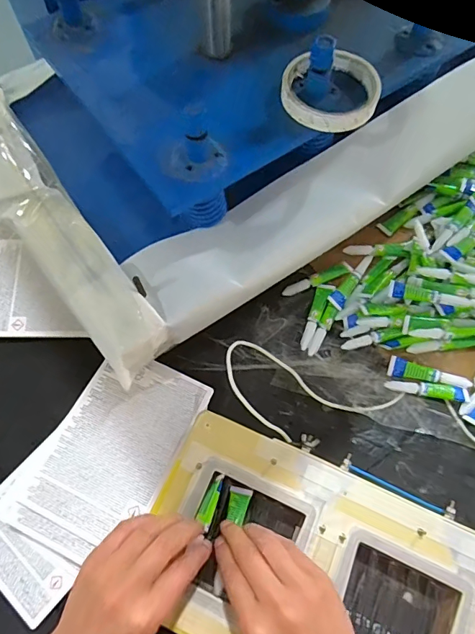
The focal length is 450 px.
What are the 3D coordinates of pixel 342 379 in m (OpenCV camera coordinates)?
(0.109, 0.065, 0.465)

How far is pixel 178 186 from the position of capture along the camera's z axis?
0.381 meters

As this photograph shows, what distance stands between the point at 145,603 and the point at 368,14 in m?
0.565

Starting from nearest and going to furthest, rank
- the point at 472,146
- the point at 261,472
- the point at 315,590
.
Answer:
1. the point at 315,590
2. the point at 261,472
3. the point at 472,146

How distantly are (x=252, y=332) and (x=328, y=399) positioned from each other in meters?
0.108

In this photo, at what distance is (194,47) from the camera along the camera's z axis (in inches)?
17.78

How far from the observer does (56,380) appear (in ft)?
1.493

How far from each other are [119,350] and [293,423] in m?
0.188

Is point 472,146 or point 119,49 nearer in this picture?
point 119,49

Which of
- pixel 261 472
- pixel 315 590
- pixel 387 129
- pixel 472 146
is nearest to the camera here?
pixel 315 590

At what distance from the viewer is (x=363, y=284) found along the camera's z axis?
49.6 cm

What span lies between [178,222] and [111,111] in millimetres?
117

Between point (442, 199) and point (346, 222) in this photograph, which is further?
point (442, 199)

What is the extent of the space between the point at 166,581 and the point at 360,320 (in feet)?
0.995

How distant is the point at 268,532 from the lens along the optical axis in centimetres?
34.0

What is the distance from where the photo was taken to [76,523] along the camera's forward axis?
0.388 meters

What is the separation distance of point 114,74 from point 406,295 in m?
0.371

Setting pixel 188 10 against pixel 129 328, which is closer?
pixel 129 328

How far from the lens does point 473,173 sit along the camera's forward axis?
0.537 metres

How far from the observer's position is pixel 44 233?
44.4 centimetres

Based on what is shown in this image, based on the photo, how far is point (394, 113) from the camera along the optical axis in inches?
17.66

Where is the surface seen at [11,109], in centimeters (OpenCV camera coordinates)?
(-25.3, -23.1, 49.8)

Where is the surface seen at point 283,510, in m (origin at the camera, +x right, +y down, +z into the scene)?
(0.041, 0.169, 0.390)
